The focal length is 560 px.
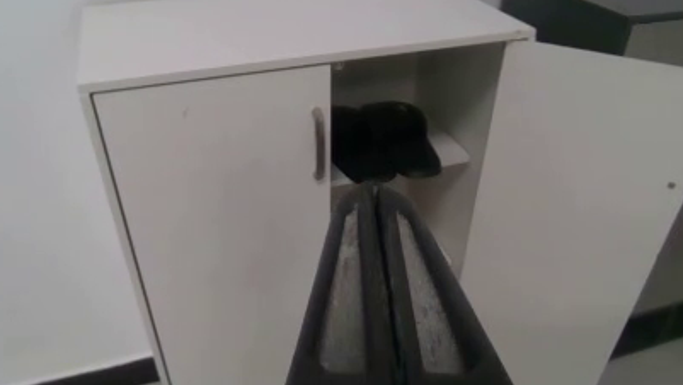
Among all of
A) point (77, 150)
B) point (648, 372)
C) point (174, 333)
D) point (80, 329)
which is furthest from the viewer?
point (648, 372)

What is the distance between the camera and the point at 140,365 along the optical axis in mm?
1267

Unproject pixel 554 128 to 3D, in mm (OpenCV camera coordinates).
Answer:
(307, -92, 821)

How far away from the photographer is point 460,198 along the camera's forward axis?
100.2 centimetres

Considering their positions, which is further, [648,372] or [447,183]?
[648,372]

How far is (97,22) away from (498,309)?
81.4cm

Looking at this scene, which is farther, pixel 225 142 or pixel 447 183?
pixel 447 183

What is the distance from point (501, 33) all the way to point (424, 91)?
0.345m

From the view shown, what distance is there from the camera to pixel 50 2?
33.36 inches

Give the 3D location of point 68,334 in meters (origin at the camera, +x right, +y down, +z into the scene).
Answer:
(-0.589, 0.307, 1.174)

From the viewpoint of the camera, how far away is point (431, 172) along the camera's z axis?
2.951ft

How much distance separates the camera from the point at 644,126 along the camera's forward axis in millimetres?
763

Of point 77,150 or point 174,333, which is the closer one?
point 174,333

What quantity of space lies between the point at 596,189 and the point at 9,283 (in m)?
1.068

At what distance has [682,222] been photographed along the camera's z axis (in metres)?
1.159

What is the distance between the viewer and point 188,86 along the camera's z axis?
0.642 meters

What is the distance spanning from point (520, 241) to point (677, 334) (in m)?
0.841

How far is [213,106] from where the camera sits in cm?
66.7

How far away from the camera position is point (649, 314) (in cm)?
135.0

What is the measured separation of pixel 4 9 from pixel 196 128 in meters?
0.412

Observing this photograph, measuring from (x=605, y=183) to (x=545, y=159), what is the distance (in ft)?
0.296

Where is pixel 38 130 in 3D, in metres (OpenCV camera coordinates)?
(-0.511, -0.104, 0.933)

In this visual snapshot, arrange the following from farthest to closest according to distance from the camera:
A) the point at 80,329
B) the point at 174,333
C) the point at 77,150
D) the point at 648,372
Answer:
the point at 648,372 → the point at 80,329 → the point at 77,150 → the point at 174,333
